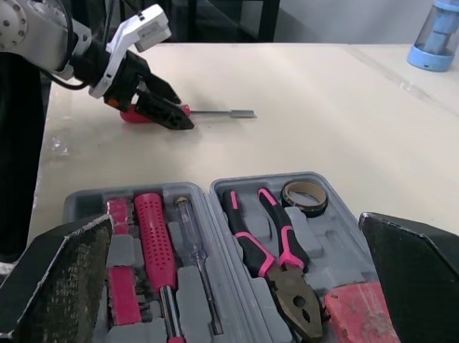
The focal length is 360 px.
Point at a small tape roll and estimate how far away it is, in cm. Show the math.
Location: (298, 187)
Endpoints: (285, 185), (325, 208)
Span in the image = √((325 − 285)² + (208 − 185)²) = 46 px
Actual span ≈ 4.2 cm
Depth = focal length × actual span ÷ span in the image = 360 × 4.2 ÷ 46 = 32.9 cm
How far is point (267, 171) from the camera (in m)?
0.404
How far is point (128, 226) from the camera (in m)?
0.294
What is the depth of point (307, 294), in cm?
25.2
